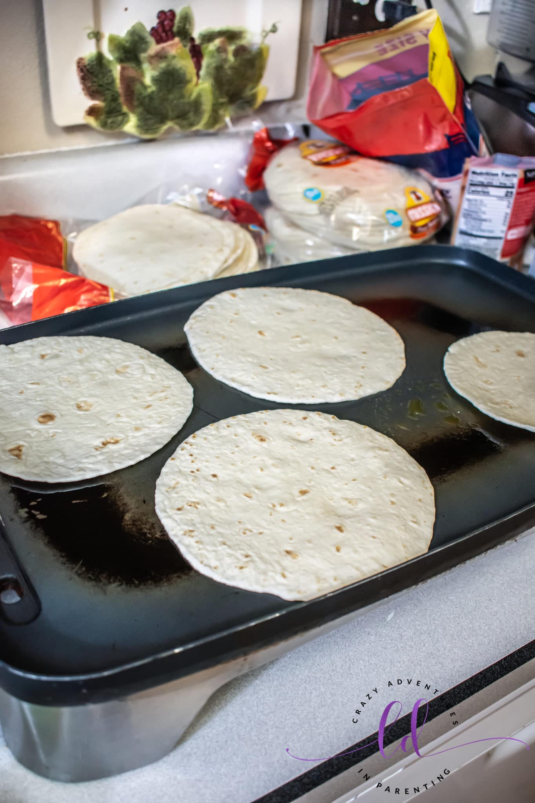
* **deeper of the flour tortilla @ (292, 504) and the plastic tortilla package @ (347, 197):** the plastic tortilla package
* **the ceramic grape wall decor @ (173, 76) length:** 19.3 centimeters
* **the flour tortilla @ (292, 504) tip-to-tip length:** 21.2 centimeters
